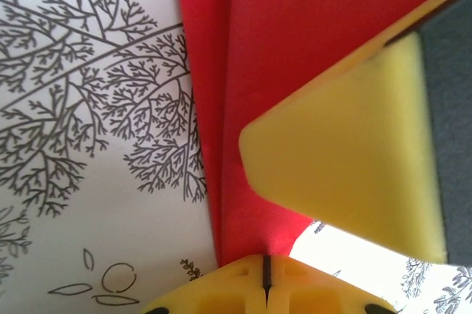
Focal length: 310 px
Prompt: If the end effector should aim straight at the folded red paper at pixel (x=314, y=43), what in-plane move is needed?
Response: Just 1.3 cm to the right and 6.2 cm up.

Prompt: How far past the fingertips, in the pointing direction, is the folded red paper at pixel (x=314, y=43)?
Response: Approx. 2.1 cm.

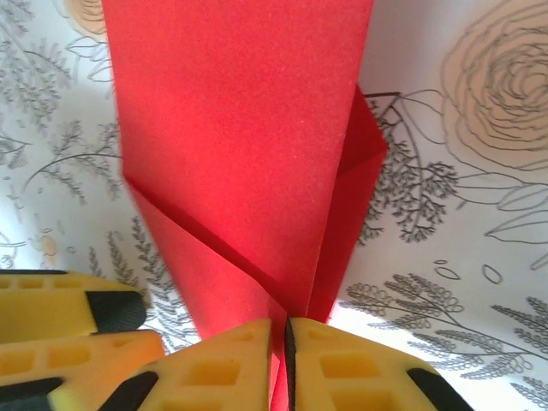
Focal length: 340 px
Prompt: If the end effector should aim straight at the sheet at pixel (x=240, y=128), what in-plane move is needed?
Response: Just 1.1 cm to the left and 5.1 cm up.

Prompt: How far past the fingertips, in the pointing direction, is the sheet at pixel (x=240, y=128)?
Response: Approx. 2.5 cm.

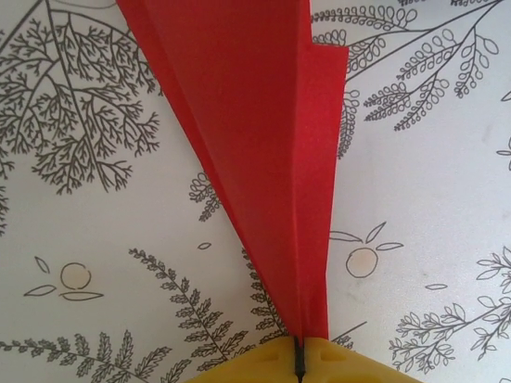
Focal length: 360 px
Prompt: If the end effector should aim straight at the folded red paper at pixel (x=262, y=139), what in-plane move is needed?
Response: Just 1.0 cm to the left and 5.1 cm up.

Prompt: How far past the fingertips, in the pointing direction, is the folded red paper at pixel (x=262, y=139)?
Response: Approx. 2.1 cm.

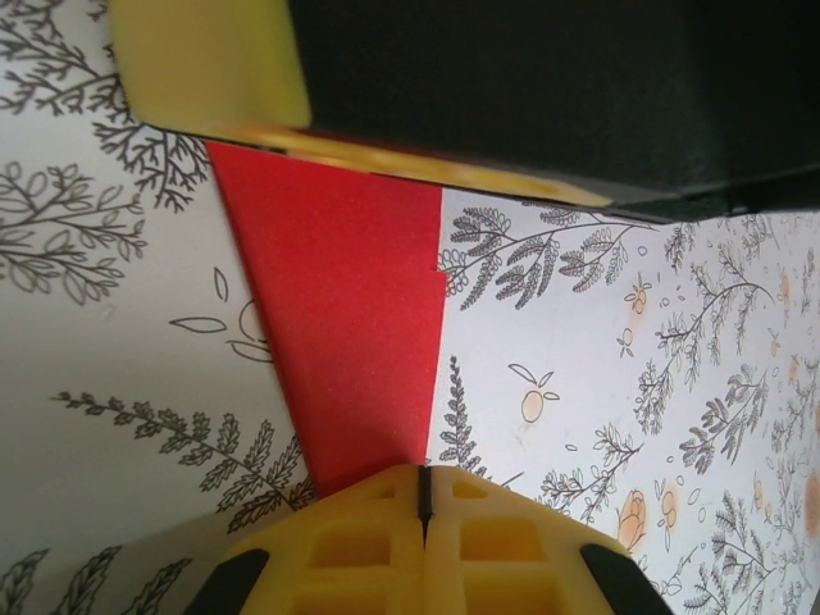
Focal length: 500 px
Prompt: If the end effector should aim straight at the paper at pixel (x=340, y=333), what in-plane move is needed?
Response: Just 1.5 cm to the left and 2.9 cm up.

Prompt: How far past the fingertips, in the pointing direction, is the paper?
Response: Approx. 0.8 cm.

